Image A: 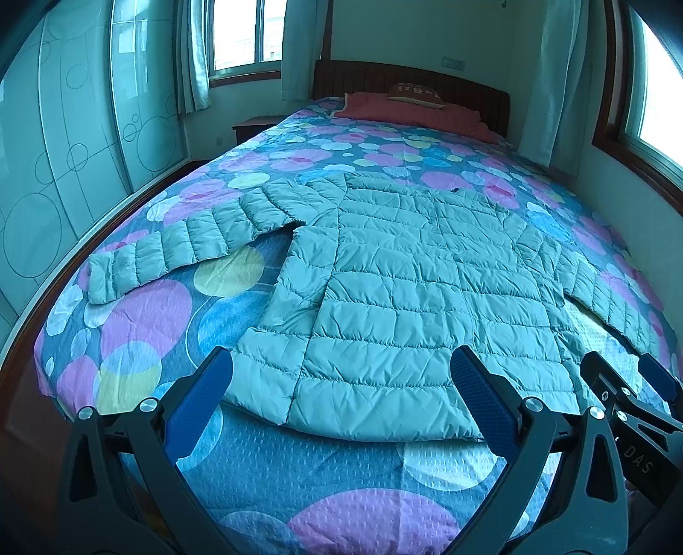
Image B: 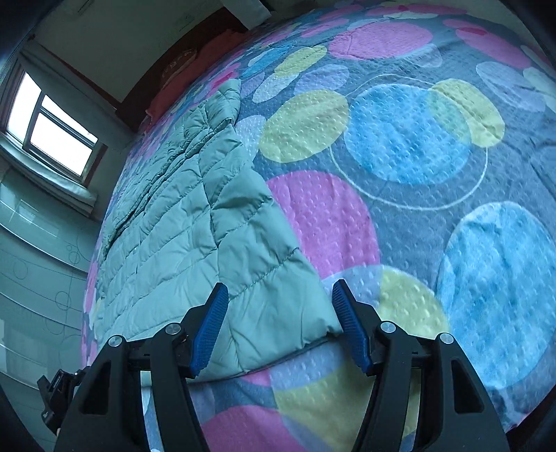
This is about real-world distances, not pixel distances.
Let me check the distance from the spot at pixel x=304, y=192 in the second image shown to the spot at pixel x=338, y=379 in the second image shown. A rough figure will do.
roughly 126 millimeters
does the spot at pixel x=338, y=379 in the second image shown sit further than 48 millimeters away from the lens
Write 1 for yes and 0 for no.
1
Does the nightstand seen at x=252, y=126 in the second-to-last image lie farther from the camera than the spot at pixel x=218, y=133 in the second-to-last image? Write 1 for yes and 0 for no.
0
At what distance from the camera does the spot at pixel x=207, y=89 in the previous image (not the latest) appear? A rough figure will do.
I'd estimate 1607 millimeters.
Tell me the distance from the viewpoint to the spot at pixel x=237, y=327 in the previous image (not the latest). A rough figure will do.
The spot at pixel x=237, y=327 in the previous image (not the latest) sits about 277 millimeters away.
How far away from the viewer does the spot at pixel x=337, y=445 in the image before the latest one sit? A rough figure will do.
It's about 183 millimeters away.
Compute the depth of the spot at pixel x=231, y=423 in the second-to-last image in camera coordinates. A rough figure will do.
About 193 millimeters.
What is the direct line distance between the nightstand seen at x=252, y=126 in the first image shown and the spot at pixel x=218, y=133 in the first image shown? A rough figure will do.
It comes to 647 millimeters.
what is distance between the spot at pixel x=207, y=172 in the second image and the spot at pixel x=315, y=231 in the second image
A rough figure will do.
roughly 151 millimeters
